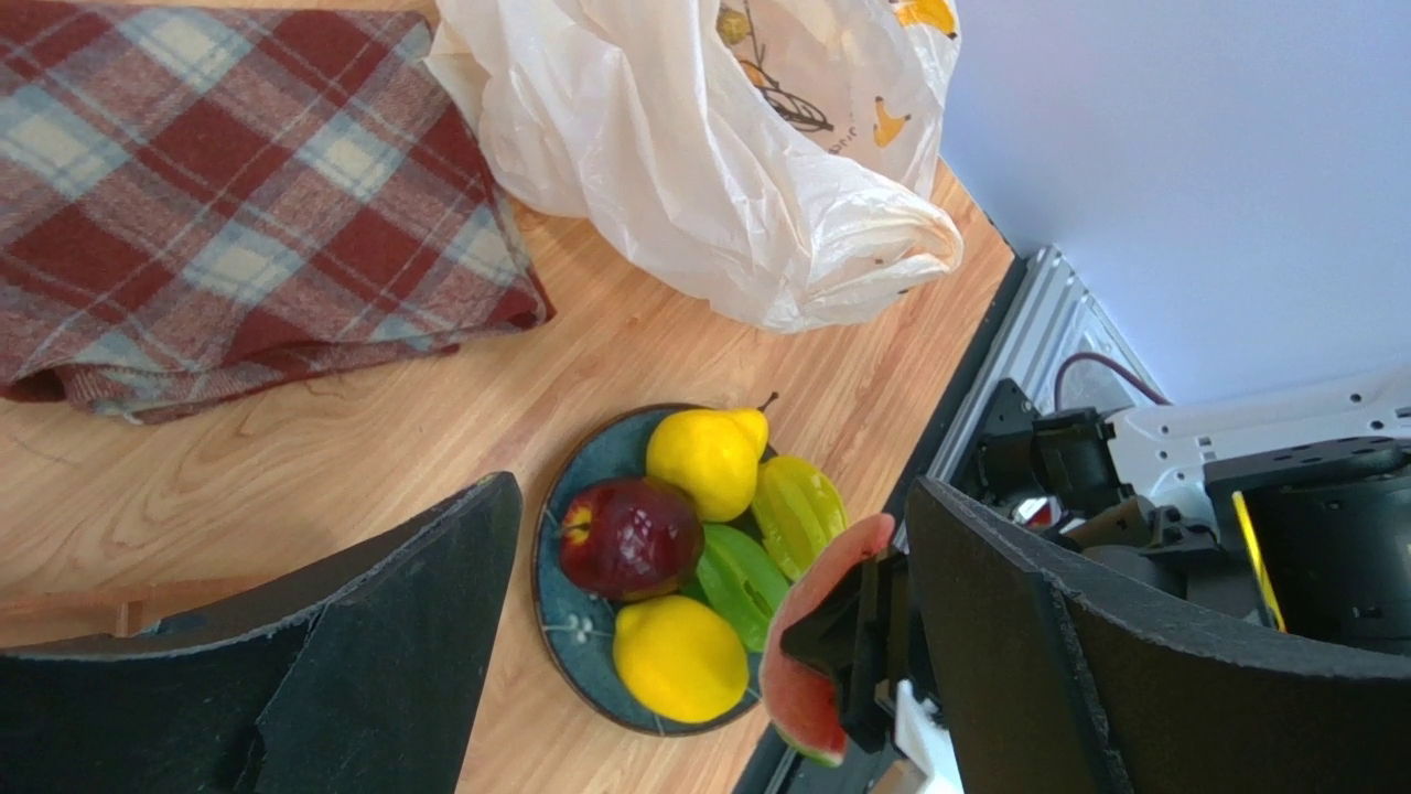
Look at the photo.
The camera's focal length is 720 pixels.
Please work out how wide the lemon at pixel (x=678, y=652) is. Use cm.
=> 7.5cm.
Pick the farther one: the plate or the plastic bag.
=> The plate.
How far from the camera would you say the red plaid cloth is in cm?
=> 37.0cm.
